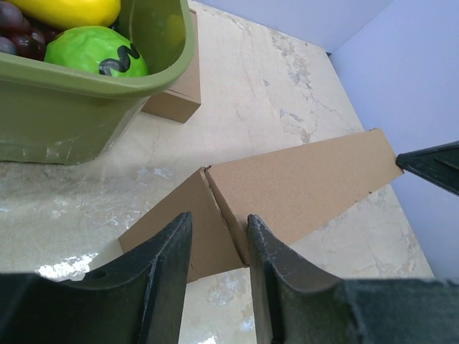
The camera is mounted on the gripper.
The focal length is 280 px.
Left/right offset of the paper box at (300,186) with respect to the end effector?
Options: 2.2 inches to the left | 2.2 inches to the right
2.2 inches to the right
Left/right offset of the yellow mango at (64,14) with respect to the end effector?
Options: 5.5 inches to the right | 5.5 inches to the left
5.5 inches to the left
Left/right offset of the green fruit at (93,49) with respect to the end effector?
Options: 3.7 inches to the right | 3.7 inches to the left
3.7 inches to the left
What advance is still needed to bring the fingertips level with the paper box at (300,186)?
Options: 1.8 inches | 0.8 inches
1.8 inches
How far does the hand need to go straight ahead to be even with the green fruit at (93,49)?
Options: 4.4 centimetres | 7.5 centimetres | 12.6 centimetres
12.6 centimetres
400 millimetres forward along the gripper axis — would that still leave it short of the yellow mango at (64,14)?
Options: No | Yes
No
